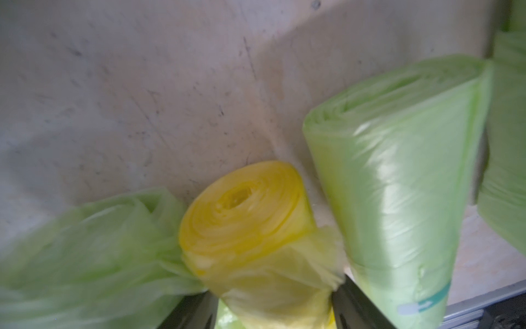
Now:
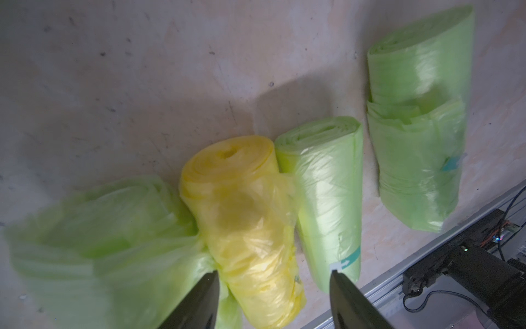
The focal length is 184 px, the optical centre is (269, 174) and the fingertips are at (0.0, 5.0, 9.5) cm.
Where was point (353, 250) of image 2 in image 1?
[440, 288]
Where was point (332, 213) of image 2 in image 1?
[411, 235]
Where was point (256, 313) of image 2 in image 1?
out of view
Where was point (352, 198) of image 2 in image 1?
[450, 209]
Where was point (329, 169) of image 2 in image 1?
[413, 162]
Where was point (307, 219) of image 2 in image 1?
[363, 243]
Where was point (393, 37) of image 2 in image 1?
out of view
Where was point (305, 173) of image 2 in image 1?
[364, 169]
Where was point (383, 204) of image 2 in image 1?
[480, 217]
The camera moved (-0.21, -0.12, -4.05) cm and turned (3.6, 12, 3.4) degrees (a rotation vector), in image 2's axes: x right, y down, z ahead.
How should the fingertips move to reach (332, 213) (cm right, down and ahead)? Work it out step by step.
Match in image 1: (411, 235)
Lens distortion: small
Corrected for the turn = (411, 235) rotated by (-3.6, -12, -3.4) degrees = (363, 233)
Disparity in x = 363 - 332 = 31 px
Pixels from centre = 363 - 269 = 94 px
Depth = (focal length * move right - pixels from centre * move ahead) / disparity = (184 * (-0.21) - 94 * (-4.05)) / 31 = (-38.64 - (-380.7)) / 31 = 342.06 / 31 = 11.0 cm
Right of the camera = (x - centre x) * depth / focal length = (332 - 269) * 11.0 / 184 = 3.8 cm
Down from the camera = (y - centre y) * depth / focal length = (213 - 174) * 11.0 / 184 = 2.3 cm
From the fingertips = (right, down, depth) - fingertips = (3.8, 2.3, 11.0) - (0.0, 5.0, 9.5) = (3.8, -2.7, 1.5) cm
Between the fingers? no
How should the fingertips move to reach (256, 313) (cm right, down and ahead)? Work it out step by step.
Match in image 1: out of view, so can't triangulate
Depth ≈ 11.4 cm
Right of the camera ≈ -0.8 cm
Down from the camera ≈ 8.0 cm
From the fingertips = (right, down, depth) - fingertips = (-0.8, 8.0, 11.4) - (0.0, 5.0, 9.5) = (-0.8, 3.0, 1.9) cm
Between the fingers? no
